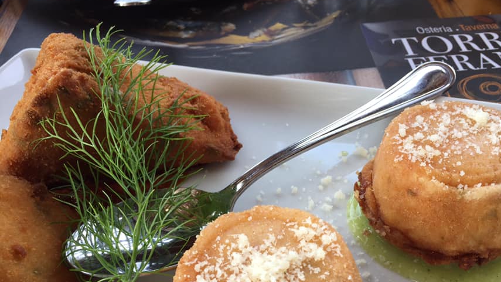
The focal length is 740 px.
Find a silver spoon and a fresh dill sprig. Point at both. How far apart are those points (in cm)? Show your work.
Silver spoon: at (226, 199), depth ≈ 26.8 cm
Fresh dill sprig: at (123, 166), depth ≈ 26.2 cm
Offset in the image plane ≈ 3.8 cm
Depth offset = 26.8 − 26.2 = 0.6 cm
Total distance = √(offset in the image plane² + depth offset²) = √(3.8² + 0.6²) = 3.8 cm
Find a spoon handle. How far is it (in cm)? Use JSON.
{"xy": [361, 116], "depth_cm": 28.4}
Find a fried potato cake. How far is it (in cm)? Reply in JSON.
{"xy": [453, 184], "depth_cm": 23.8}
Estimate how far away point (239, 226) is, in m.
0.231
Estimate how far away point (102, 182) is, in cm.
26.8
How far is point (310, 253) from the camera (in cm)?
22.1
